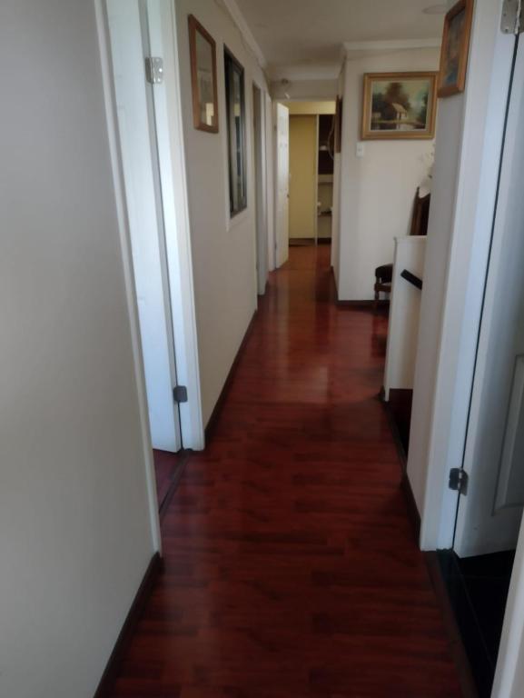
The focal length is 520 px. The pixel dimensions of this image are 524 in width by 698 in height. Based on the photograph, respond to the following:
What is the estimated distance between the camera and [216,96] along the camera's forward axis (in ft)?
9.00

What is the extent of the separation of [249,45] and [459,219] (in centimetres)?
340

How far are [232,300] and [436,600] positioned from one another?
7.44 feet

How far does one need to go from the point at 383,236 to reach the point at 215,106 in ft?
8.69

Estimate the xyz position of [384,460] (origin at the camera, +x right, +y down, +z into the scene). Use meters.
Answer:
(0.60, 0.54, 2.50)

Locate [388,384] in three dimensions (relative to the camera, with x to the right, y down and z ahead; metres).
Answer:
(0.74, 0.21, 3.03)

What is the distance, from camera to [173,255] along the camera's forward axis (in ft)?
7.51

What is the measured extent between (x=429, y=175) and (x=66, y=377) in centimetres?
440

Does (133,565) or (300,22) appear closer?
(133,565)

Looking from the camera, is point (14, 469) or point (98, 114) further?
point (98, 114)

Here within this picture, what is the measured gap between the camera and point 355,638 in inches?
61.8

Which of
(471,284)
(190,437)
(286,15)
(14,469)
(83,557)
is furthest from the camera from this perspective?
(286,15)

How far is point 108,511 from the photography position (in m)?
1.43

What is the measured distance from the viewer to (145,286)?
2303mm

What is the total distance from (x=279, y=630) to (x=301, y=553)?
1.12 ft

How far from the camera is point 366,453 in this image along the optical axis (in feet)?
8.43

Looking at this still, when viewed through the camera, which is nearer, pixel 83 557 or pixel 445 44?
pixel 83 557

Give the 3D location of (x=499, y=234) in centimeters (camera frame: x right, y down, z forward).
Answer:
(69, -33, 150)

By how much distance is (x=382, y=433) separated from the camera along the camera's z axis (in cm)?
275

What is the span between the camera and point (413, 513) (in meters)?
2.03

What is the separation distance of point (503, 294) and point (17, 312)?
131 cm

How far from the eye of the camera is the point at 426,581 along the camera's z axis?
177 centimetres

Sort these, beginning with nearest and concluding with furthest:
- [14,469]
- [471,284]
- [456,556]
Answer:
[14,469] < [471,284] < [456,556]
